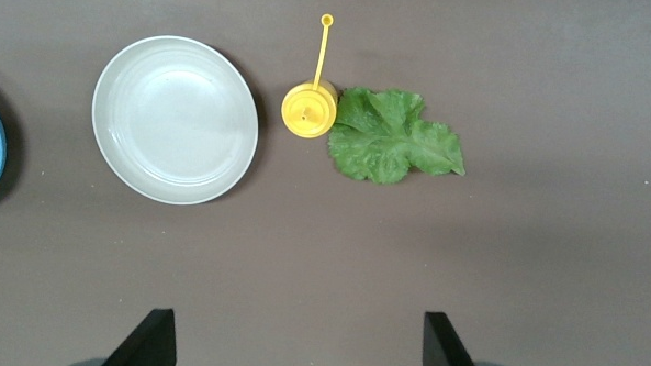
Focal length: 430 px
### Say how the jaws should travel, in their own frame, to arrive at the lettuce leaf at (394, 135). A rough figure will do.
Go 0.09m right, 0.06m up and 0.35m forward.

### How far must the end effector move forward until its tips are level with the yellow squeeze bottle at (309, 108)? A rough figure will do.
About 0.20m, forward only.

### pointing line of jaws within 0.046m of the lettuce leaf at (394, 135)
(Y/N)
N

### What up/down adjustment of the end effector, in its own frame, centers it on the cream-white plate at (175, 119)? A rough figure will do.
Move 0.08m up.

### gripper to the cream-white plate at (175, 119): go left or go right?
From what I can see, left.

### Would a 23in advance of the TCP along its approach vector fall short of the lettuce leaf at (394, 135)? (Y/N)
N

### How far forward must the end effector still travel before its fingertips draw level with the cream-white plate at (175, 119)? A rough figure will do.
Still 0.36m.

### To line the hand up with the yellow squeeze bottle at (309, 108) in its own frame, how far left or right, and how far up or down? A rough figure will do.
Shift 0.01m left and 0.09m up.

